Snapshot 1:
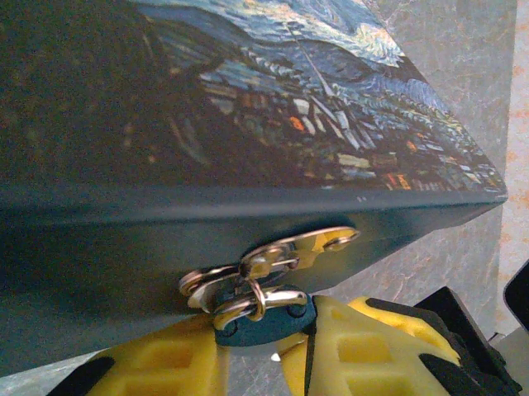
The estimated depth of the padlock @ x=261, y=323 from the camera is 7.1 cm.
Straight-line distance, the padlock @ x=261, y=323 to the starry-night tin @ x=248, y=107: 4.6 cm.
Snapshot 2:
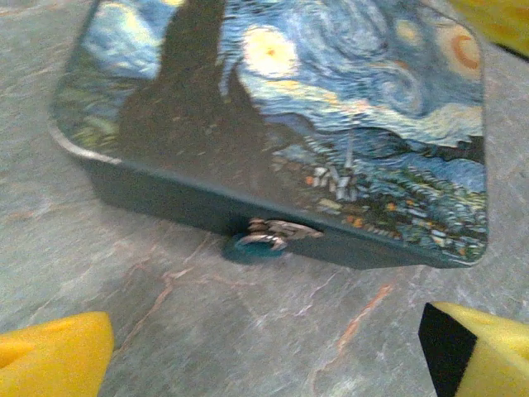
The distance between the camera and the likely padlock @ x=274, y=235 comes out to 13.5 cm.
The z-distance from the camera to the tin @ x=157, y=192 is 11.8 cm.
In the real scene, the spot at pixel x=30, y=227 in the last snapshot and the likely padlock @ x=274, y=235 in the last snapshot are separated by 11.2 cm, point to point.
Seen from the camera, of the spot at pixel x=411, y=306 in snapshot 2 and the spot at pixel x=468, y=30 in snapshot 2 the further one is the spot at pixel x=411, y=306 in snapshot 2.
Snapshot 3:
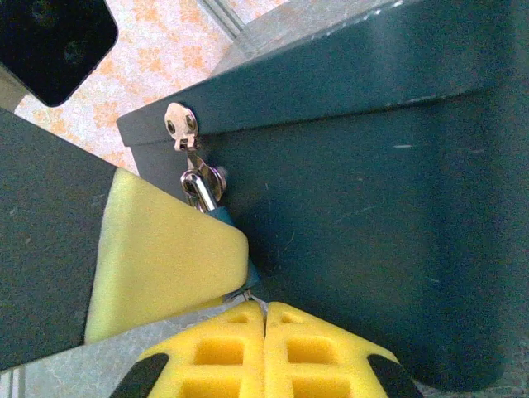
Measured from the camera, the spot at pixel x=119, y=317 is 6.4 cm away.
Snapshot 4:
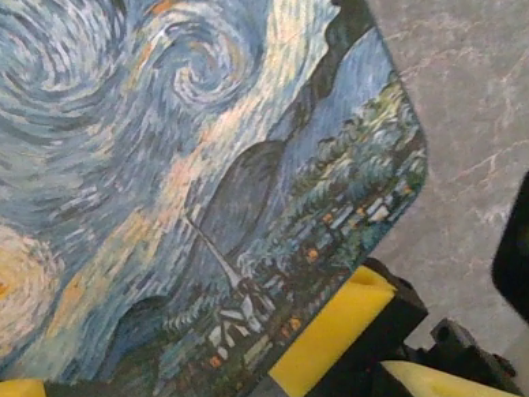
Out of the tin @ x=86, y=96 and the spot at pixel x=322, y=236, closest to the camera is the tin @ x=86, y=96.
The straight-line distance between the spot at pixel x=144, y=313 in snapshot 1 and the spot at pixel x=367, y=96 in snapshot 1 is 7.6 cm.
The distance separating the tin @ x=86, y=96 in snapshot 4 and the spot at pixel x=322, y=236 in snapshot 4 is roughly 6.9 cm.
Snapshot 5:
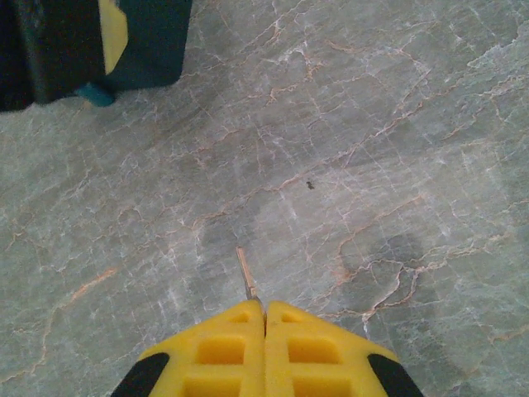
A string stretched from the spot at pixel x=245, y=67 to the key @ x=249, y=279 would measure 16.2 cm.
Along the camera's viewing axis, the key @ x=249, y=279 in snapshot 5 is 22.0 cm out.
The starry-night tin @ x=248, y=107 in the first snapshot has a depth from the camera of 5.6 cm.
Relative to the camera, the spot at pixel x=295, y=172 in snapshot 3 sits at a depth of 7.7 cm.
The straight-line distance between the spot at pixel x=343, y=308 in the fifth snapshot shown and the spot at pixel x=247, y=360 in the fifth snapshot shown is 14.8 cm.
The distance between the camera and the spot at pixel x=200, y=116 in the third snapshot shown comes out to 9.7 cm.
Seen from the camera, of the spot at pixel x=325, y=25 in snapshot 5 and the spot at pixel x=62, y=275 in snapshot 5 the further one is the spot at pixel x=62, y=275 in snapshot 5.
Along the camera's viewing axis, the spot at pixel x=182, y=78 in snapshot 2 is 10.8 cm out.
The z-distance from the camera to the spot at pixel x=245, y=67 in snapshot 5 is 25.5 cm.
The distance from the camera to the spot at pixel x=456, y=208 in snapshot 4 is 29.8 cm.
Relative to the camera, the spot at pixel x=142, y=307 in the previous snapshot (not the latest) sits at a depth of 11.0 cm.
